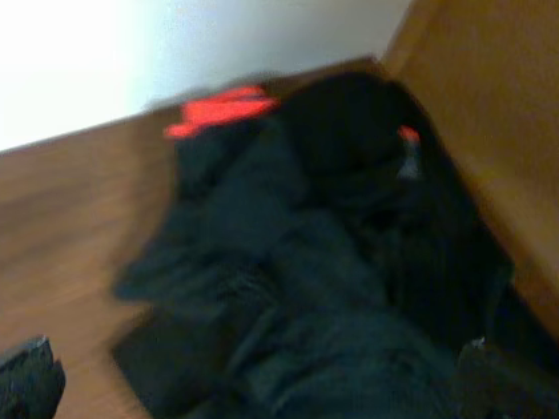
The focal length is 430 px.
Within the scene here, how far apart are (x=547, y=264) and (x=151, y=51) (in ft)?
1.27

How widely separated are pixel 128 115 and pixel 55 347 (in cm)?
20.9

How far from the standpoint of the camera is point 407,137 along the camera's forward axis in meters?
0.32

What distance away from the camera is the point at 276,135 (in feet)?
0.97

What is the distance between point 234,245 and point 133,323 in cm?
9.3

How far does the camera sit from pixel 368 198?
30.9cm

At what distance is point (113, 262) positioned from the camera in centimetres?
32.1

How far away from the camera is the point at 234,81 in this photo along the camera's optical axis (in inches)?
16.73

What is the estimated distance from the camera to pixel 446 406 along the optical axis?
0.871 ft

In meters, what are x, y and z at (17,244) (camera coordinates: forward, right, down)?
(0.312, -0.196, 0.026)

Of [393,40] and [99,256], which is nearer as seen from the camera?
[99,256]

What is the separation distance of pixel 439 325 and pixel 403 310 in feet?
0.09

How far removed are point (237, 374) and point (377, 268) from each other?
0.384ft

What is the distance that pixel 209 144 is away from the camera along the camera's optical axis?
12.06 inches

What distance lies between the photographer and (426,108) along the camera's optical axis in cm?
49.2

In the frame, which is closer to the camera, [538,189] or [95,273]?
[95,273]

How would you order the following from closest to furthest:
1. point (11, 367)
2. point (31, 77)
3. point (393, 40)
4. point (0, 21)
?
point (11, 367), point (0, 21), point (31, 77), point (393, 40)

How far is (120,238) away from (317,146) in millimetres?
167

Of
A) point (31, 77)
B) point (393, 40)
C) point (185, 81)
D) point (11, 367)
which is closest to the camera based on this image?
point (11, 367)

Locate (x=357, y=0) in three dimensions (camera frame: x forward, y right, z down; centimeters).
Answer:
(41.1, 7.4, -19.9)

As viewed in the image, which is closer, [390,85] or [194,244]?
[194,244]

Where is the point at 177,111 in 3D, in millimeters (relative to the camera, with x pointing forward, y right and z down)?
(400, -96, -93)

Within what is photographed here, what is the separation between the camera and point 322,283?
0.29m
